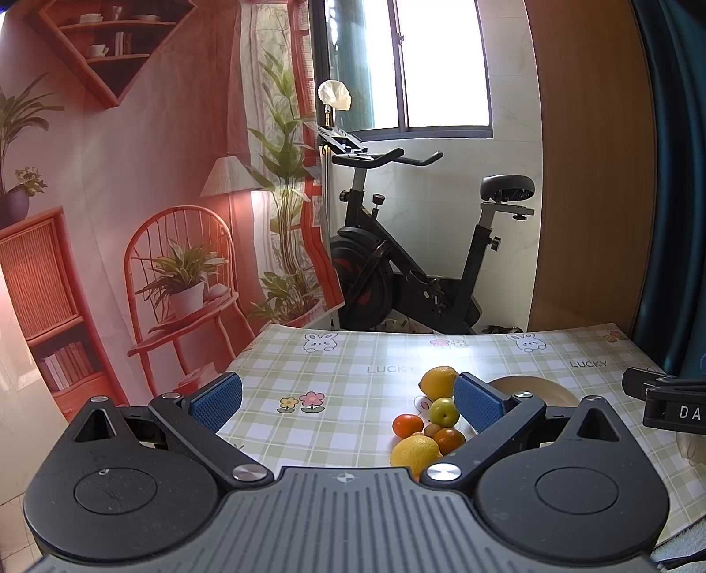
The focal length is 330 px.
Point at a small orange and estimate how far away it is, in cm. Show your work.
Position in the image: (405, 424)
Endpoints: (393, 431), (421, 418)
Size in the image = √((421 − 393)² + (431 − 418)²) = 31 px
Real size ≈ 4.2 cm
Depth = focal length × real size / size in the image = 330 × 4.2 / 31 = 44.7 cm
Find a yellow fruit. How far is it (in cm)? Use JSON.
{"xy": [437, 382], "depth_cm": 47.9}
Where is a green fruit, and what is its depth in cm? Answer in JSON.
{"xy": [445, 414], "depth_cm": 42.3}
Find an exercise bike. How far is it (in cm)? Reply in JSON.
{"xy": [364, 249], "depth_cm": 141.4}
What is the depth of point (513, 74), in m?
1.03
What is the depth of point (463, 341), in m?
0.66
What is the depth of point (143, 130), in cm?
67.8
